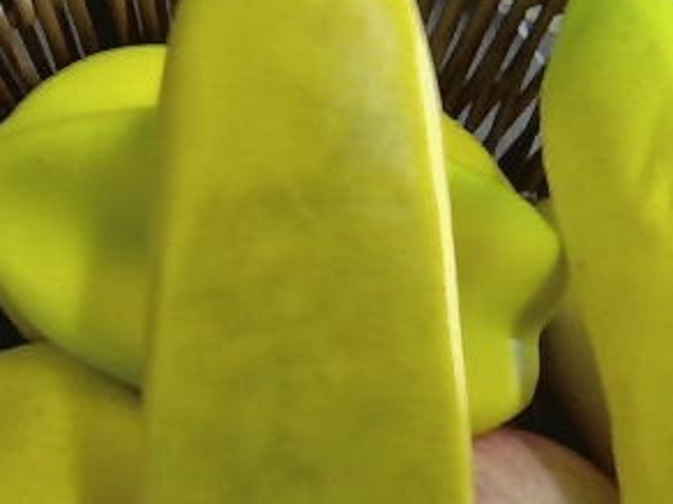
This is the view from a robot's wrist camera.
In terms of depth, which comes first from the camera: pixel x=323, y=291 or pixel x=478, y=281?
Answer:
pixel x=323, y=291
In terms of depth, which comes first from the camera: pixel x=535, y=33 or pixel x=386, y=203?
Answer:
pixel x=386, y=203
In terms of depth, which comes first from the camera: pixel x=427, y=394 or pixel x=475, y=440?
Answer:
pixel x=427, y=394
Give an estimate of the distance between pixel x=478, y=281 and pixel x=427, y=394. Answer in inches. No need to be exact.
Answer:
3
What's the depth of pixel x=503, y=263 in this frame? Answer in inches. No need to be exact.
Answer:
7
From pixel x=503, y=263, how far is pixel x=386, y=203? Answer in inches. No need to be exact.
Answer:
3
